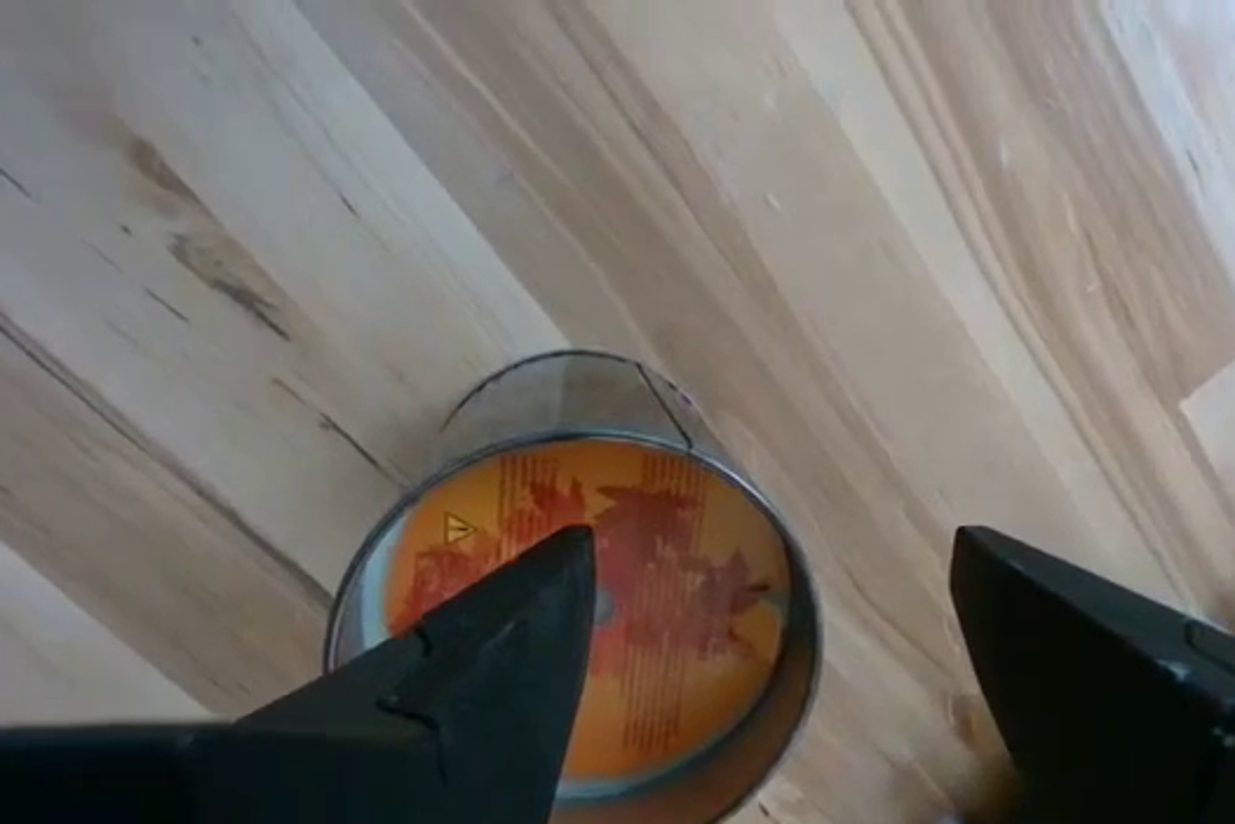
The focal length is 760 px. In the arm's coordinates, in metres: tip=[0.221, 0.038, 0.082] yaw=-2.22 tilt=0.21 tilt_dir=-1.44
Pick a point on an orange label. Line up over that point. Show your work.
Orange label: pixel (656, 616)
Where the gripper would land: (763, 508)
Gap right in the image ≈ -0.017 m
Gap up in the image ≈ -0.020 m
Image right, in the arm's axes = (cos(yaw), sin(yaw)) = (cos(-2.22), sin(-2.22)) = (-0.605, -0.797)
Image up, in the arm's axes = (-sin(yaw), cos(yaw)) = (0.797, -0.605)
Move = gap right × image right + gap up × image up = -0.017 × (-0.605, -0.797) + (-0.020) × (0.797, -0.605) = (-0.006, 0.026) m
Goal = tip + move = (0.221, 0.038) + (-0.006, 0.026) = (0.215, 0.064) m
Length of the move = √((-0.006)² + 0.026²) = 0.027 m
Lined up to begin with (within 0.02 m)? 0.027 ≥ 0.02, so no
